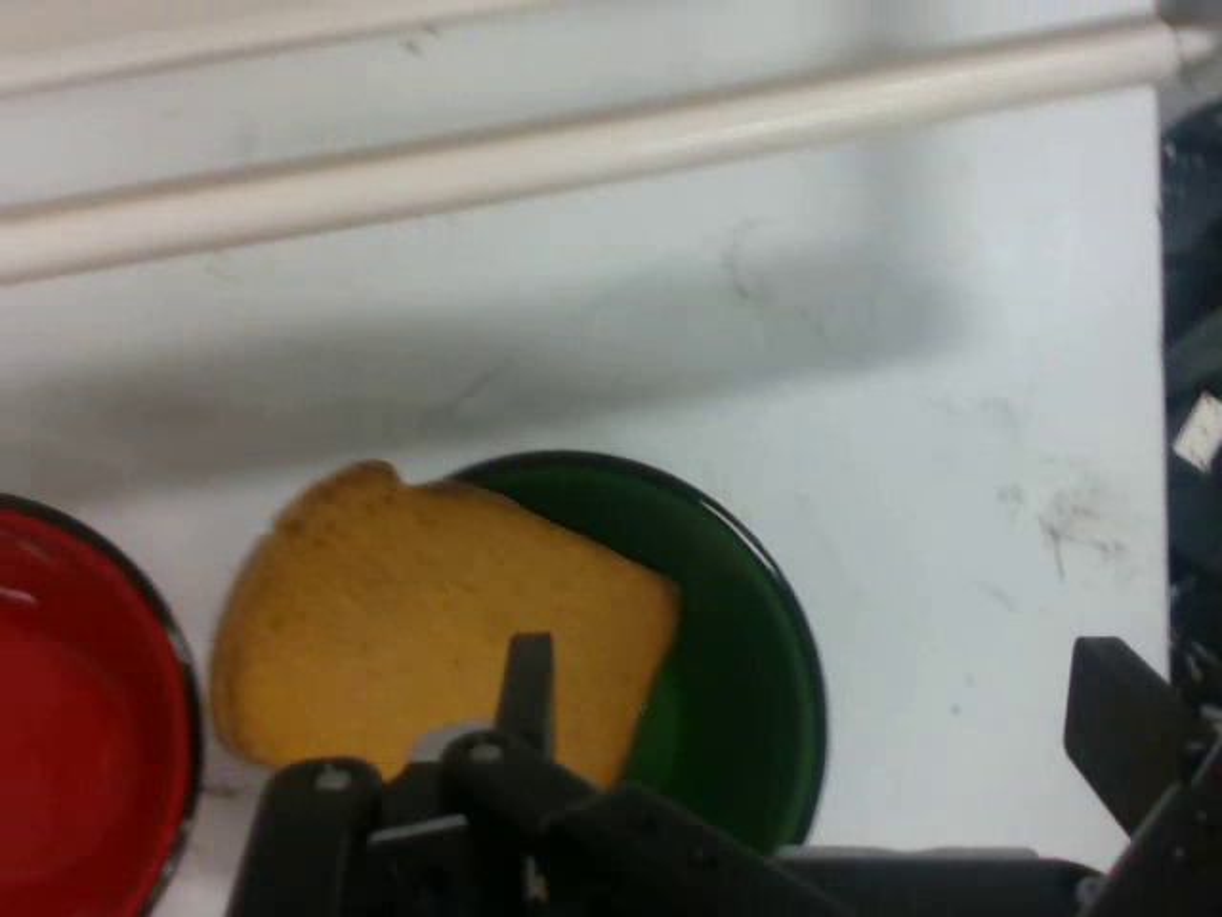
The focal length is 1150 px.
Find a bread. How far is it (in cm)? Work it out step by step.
Pixel: (384, 597)
Edge pixels: (233, 589), (645, 699)
Size in the image = √((645 - 233)² + (699 - 589)²) = 426 px
Physical size ≈ 13.3 cm
Depth = focal length × physical size / size in the image = 1150 × 13.3 / 426 = 35.9 cm
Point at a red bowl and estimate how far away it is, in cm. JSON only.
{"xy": [100, 702], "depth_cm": 39.1}
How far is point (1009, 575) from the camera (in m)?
0.416
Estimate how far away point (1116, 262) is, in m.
0.439
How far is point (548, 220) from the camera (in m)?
0.439
